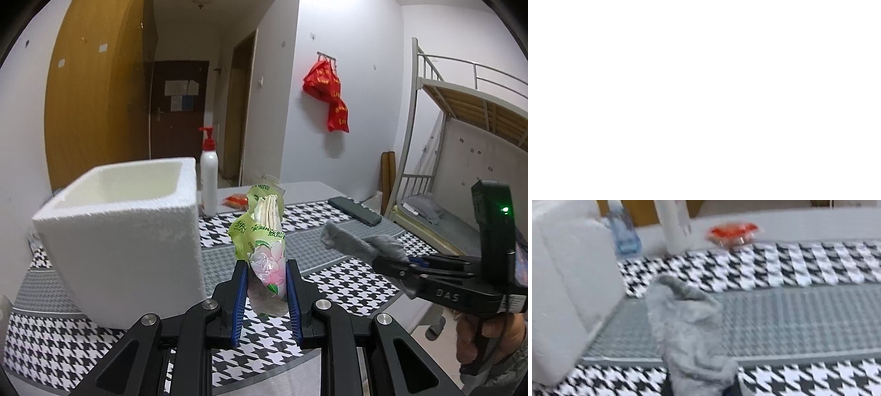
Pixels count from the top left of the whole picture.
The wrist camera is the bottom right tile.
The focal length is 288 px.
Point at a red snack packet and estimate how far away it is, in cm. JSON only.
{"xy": [732, 233], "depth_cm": 44.4}
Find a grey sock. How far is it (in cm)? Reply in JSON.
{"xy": [696, 355], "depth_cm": 9.9}
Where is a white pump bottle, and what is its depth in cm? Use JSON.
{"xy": [670, 210], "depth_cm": 41.9}
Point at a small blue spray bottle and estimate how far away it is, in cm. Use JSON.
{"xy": [618, 224], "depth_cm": 48.2}
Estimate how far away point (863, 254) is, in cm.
37.0
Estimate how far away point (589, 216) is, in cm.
30.4
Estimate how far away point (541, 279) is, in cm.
23.5
